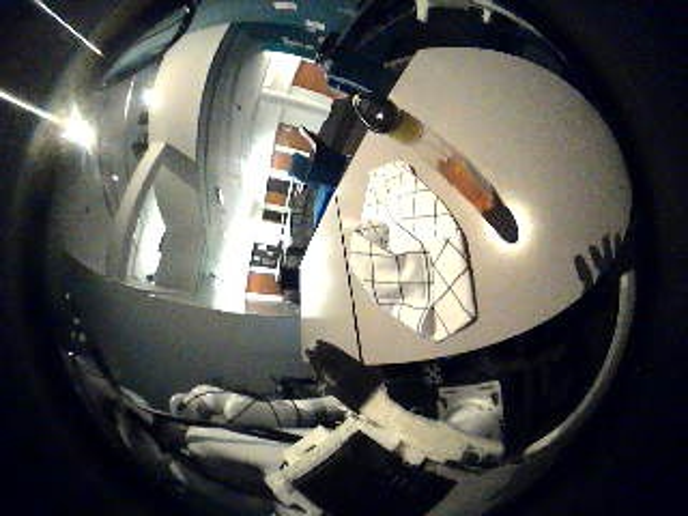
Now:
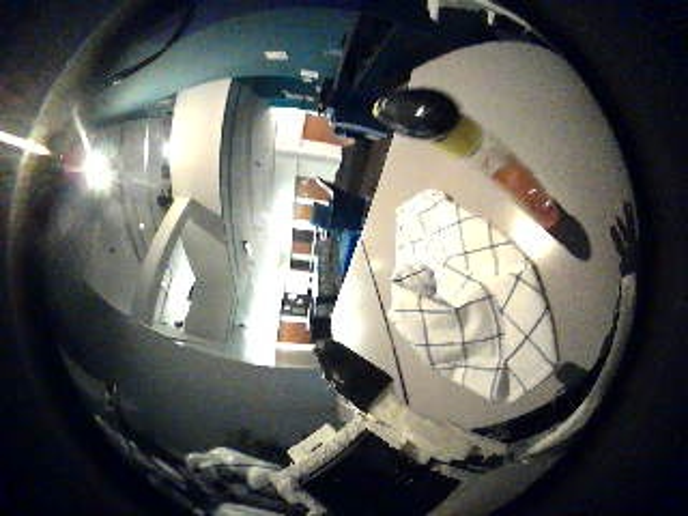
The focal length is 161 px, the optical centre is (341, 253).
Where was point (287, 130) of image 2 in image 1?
[277, 74]
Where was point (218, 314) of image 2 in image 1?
[187, 265]
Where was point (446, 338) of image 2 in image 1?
[387, 278]
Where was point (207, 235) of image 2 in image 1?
[180, 183]
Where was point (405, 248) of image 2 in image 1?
[370, 207]
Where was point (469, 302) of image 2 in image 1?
[407, 251]
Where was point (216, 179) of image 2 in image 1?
[194, 126]
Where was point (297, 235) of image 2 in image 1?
[273, 184]
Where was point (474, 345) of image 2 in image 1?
[408, 286]
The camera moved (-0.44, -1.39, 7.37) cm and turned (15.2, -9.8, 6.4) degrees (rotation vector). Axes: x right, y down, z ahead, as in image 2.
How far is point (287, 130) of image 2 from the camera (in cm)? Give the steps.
Same point in image 1: (277, 74)
Lens distortion: too large to triangulate
Depth ≈ 416.6 cm
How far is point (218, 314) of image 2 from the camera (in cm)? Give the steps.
Same point in image 1: (187, 265)
Lens distortion: too large to triangulate
Depth ≈ 312.1 cm
